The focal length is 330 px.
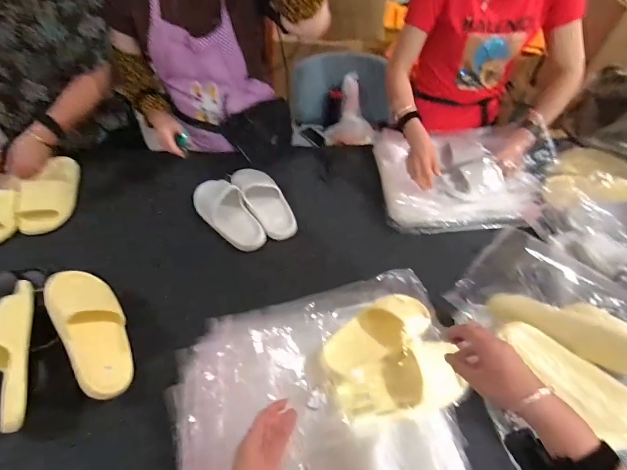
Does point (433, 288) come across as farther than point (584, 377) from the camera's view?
Yes

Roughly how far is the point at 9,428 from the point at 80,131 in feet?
2.40

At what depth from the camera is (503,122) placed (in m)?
0.96

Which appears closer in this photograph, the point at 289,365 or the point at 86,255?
the point at 289,365

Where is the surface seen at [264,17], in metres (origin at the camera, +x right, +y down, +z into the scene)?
(-0.134, -0.592, 0.895)

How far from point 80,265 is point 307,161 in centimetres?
69.4

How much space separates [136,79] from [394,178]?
76.9 centimetres

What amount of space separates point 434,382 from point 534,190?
1.992 ft

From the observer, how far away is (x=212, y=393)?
1.833ft

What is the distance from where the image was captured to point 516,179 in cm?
87.5

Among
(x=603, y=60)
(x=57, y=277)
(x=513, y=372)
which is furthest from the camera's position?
(x=603, y=60)

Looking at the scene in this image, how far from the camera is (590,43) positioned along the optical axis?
4.875 feet

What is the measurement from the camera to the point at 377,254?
1.06 meters

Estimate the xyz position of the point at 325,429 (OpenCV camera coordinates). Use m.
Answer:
(0.019, 0.323, 0.545)

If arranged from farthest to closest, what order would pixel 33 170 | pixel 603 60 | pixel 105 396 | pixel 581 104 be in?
pixel 603 60 > pixel 581 104 > pixel 33 170 > pixel 105 396

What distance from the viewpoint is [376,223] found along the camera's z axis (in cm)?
104.7

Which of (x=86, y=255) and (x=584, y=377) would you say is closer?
(x=584, y=377)

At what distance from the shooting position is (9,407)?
0.54m

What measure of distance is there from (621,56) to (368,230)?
1346 mm

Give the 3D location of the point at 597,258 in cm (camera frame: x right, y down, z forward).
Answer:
(59.3, 4.8, 68.4)

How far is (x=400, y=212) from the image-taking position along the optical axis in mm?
837

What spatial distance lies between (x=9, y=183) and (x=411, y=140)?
1017mm

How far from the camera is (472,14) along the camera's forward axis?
78.4 centimetres
